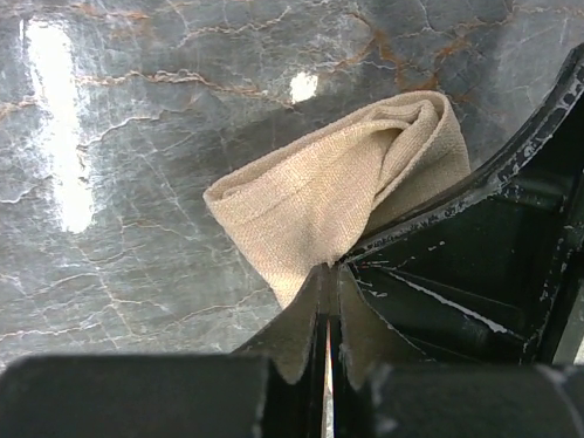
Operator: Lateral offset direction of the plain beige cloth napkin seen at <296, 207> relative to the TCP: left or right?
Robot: left
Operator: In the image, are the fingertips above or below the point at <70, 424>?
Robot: above
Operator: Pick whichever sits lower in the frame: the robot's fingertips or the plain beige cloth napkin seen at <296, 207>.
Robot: the robot's fingertips
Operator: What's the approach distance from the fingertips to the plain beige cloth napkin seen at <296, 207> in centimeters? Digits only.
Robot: 1.4
